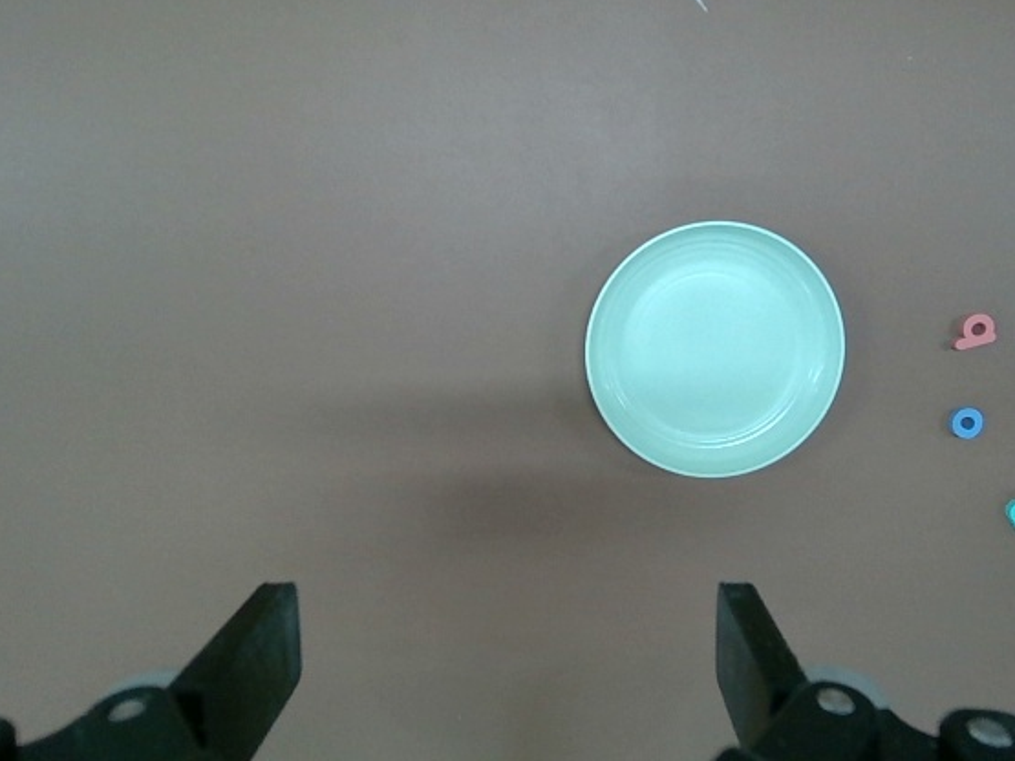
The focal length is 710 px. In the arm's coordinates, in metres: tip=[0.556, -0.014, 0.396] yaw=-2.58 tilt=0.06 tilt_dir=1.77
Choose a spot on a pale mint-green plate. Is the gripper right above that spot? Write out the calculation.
Pale mint-green plate: at (717, 332)
Where the gripper would land: (552, 335)
Gap right in the image ≈ 0.130 m
Gap up in the image ≈ 0.001 m
Image right, in the arm's axes = (cos(yaw), sin(yaw)) = (cos(-2.58), sin(-2.58)) = (-0.846, -0.533)
Image up, in the arm's axes = (-sin(yaw), cos(yaw)) = (0.533, -0.846)
Move = gap right × image right + gap up × image up = 0.130 × (-0.846, -0.533) + 0.001 × (0.533, -0.846) = (-0.109, -0.070) m
New position = tip + move = (0.556, -0.014) + (-0.109, -0.070) = (0.447, -0.084) m
Distance to move = √((-0.109)² + (-0.070)²) = 0.130 m
Lined up (within 0.02 m)? 0.130 ≥ 0.02, so no
